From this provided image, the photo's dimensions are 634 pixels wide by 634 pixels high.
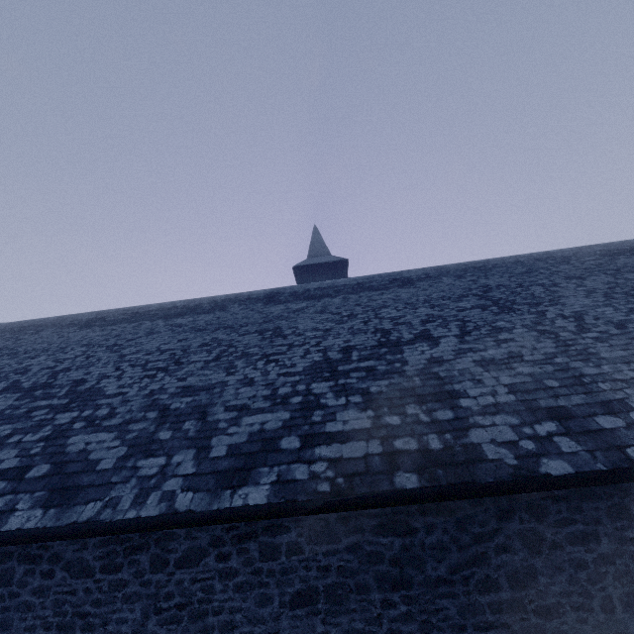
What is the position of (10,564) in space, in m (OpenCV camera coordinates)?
(-4.45, 3.58, 4.60)

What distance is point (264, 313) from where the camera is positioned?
438 inches

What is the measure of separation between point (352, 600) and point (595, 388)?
5.25 meters

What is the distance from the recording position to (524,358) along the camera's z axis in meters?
6.56

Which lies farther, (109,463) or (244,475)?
(109,463)

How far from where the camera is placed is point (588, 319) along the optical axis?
752 centimetres

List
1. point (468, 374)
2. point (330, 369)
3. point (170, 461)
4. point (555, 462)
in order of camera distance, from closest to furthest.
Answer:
point (555, 462), point (170, 461), point (468, 374), point (330, 369)

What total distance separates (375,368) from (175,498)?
4.39 meters

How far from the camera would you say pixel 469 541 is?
167 inches

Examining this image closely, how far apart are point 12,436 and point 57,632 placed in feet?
13.0

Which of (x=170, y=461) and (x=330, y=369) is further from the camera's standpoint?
(x=330, y=369)

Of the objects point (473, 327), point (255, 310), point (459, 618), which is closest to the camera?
point (459, 618)

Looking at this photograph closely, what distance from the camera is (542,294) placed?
912cm

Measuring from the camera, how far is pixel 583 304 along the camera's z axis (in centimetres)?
820

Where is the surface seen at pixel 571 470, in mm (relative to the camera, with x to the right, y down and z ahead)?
(3432, 2067, 4281)

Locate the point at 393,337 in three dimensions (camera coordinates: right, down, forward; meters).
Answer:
(1.97, 0.52, 8.15)

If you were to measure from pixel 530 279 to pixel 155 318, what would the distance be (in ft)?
43.5

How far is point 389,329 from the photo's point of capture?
8.59 m

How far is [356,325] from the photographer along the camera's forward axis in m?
9.13

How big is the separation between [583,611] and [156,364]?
369 inches

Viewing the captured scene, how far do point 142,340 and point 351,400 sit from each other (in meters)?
7.63

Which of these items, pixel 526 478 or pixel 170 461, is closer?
pixel 526 478

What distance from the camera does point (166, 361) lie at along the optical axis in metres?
8.76
